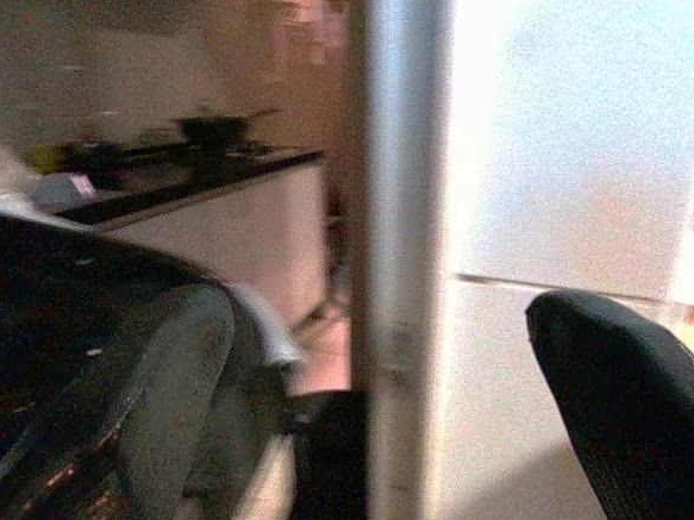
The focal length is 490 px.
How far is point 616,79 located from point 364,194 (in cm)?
16.0

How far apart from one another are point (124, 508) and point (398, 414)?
12.60 inches

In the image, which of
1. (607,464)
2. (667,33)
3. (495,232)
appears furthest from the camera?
(495,232)

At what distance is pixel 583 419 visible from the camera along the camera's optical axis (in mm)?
81

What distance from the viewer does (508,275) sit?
0.30 m

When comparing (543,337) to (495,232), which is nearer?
(543,337)

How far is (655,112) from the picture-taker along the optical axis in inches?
9.71

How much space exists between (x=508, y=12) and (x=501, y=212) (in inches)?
4.26

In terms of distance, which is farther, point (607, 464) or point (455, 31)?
point (455, 31)

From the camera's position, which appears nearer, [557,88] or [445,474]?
[557,88]

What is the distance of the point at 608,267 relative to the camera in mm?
279

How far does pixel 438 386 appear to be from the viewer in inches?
13.45

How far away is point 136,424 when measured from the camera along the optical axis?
0.207 ft

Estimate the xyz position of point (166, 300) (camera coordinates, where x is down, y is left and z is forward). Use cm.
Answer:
(0.7, 3.3, 8.6)

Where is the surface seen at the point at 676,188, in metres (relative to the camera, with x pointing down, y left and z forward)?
(-0.038, -0.175, 0.255)

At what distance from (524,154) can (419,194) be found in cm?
6.3

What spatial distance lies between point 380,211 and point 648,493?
0.829 feet

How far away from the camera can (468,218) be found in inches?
11.64

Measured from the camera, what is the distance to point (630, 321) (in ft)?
0.25

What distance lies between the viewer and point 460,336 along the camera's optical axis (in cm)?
32.7

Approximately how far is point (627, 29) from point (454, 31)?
8.5 cm

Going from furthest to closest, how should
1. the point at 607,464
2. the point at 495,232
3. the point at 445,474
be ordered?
the point at 445,474 → the point at 495,232 → the point at 607,464

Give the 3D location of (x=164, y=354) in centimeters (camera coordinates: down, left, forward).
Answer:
(1.4, 2.7, 7.1)
